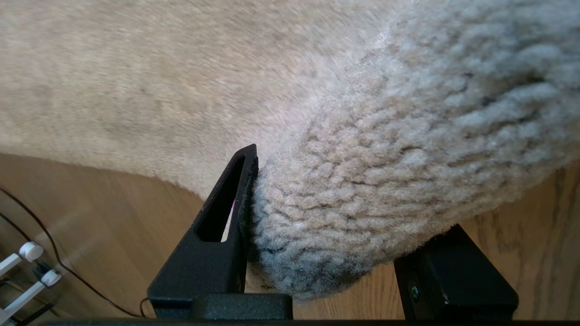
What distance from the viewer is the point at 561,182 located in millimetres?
177

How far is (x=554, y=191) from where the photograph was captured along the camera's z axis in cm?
18.1

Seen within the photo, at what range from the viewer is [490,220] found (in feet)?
0.697

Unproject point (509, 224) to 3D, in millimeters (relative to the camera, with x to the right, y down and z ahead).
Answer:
(155, 40, 206)

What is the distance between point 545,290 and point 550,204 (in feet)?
0.282

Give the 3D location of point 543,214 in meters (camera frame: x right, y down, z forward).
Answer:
(0.167, 0.030, 0.192)

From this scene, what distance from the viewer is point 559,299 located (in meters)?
0.225

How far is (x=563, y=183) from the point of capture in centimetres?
17.7

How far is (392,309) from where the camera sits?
0.325m

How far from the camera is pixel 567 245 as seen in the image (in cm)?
19.7

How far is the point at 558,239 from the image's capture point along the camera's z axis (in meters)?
0.197

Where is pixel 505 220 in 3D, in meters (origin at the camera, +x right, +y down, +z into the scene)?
(0.152, 0.037, 0.206)

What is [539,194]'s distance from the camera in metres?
0.186
